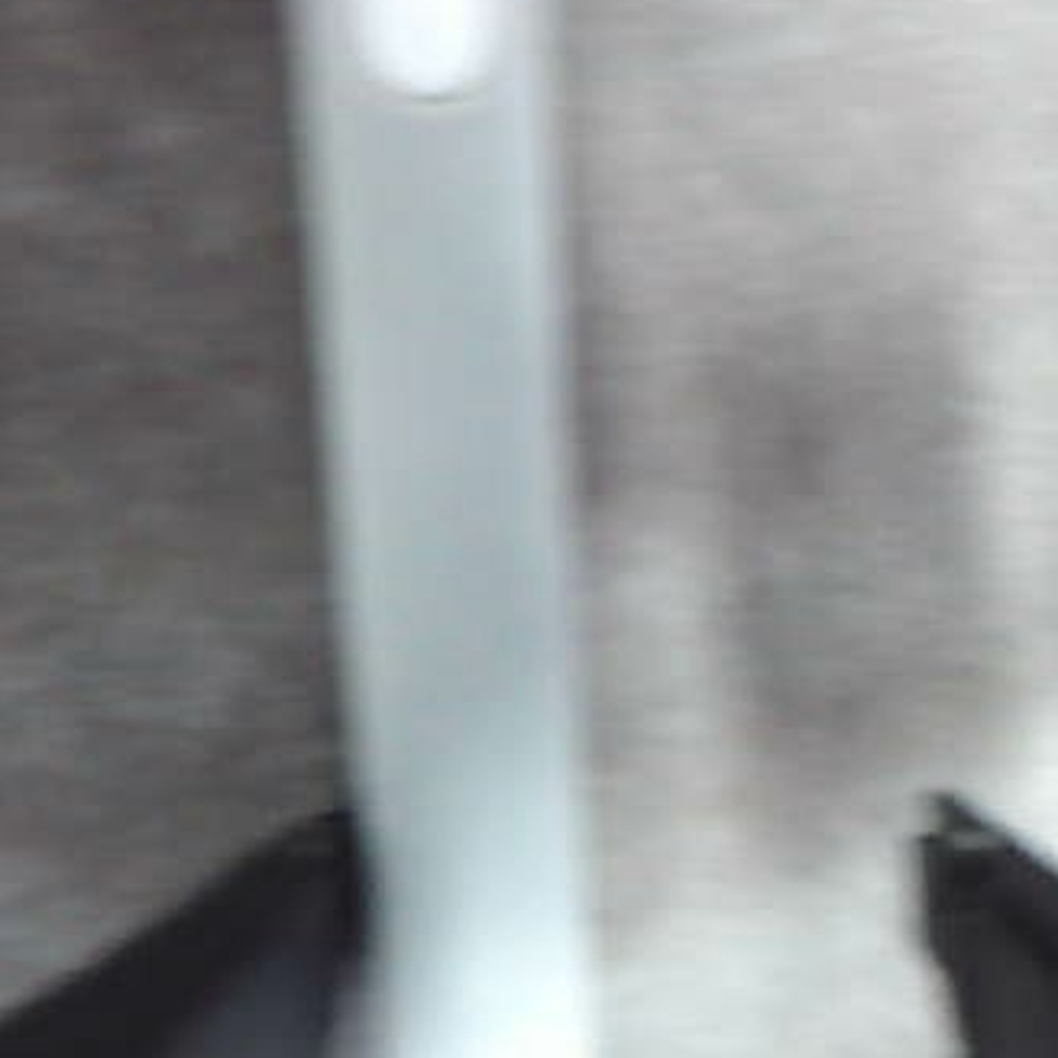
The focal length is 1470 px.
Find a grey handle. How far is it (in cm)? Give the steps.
Pixel: (441, 584)
Edges: (335, 553), (571, 539)
Size in pixels = sqrt((571 - 335)^2 + (553 - 539)^2) = 236 px
True size: about 2.0 cm
Depth = focal length * true size / size in pixels = 1470 * 2.0 / 236 = 12.5 cm
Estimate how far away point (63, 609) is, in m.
0.13
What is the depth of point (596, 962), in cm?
14.3
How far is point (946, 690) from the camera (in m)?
0.15
